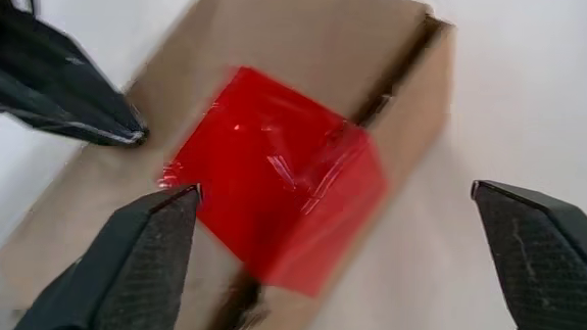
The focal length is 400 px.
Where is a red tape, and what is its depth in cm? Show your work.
Position in the image: (289, 175)
Edges: (229, 249), (323, 108)
Apparent span = sqrt((323 - 229)^2 + (249 - 108)^2) = 169 px
True span ≈ 4.5 cm
Depth = focal length * true span / apparent span = 400 * 4.5 / 169 = 10.7 cm
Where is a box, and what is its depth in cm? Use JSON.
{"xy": [363, 50], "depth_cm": 11.9}
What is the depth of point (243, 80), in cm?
12.4
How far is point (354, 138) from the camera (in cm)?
10.6
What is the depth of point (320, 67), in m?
0.122
